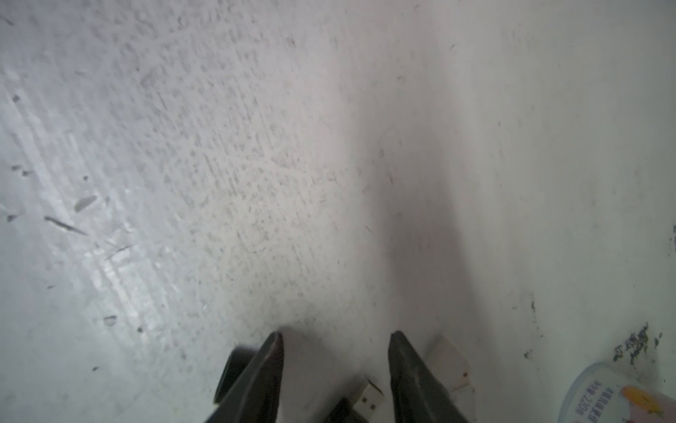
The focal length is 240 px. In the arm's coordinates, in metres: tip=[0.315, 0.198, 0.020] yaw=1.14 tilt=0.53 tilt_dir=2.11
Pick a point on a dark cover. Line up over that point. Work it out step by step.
Dark cover: at (232, 370)
Spot straight below the gripper: (329, 332)
Error right in the image ≈ -0.039 m
Error up in the image ≈ -0.007 m
Image right, in the arm's axes = (cos(yaw), sin(yaw)) = (cos(1.14), sin(1.14)) = (0.418, 0.909)
Image up, in the arm's axes = (-sin(yaw), cos(yaw)) = (-0.909, 0.418)
Move = error right · image right + error up · image up = -0.039 · (0.418, 0.909) + (-0.007) · (-0.909, 0.418) = (-0.010, -0.038) m
New position = tip + move = (0.315, 0.198) + (-0.010, -0.038) = (0.305, 0.160) m
Length of the move = √((-0.010)² + (-0.038)²) = 0.039 m
Already lined up (within 0.02 m)? 0.039 ≥ 0.02, so no
